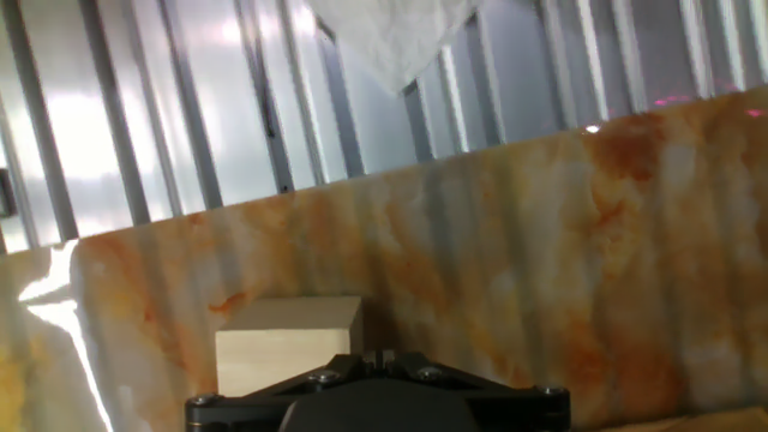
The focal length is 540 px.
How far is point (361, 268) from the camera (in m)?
0.304
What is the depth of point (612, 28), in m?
0.304
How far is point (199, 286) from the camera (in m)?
0.301
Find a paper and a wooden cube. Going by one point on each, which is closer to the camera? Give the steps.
Paper: pixel (396, 31), depth ≈ 29.6 cm
Wooden cube: pixel (283, 336), depth ≈ 23.3 cm
Comparison: 23.3 < 29.6
Answer: wooden cube
